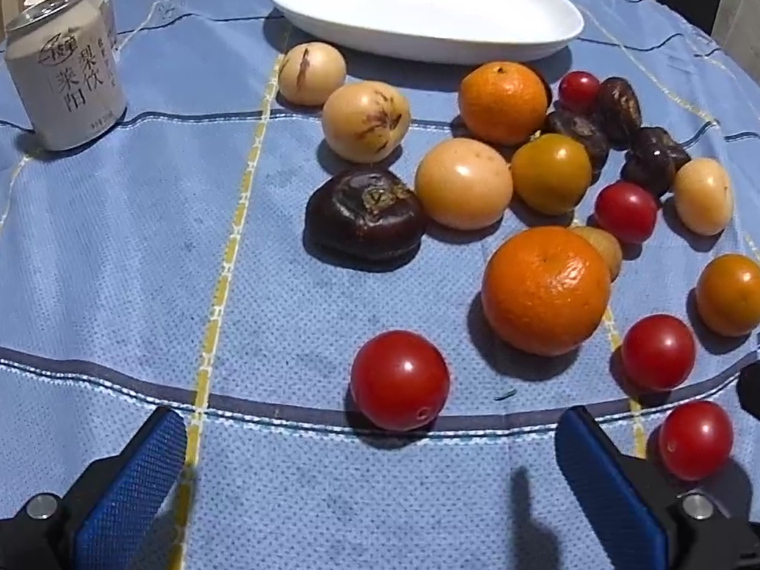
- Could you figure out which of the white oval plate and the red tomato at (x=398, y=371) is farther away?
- The white oval plate
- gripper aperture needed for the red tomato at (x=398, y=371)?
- 2.9 centimetres
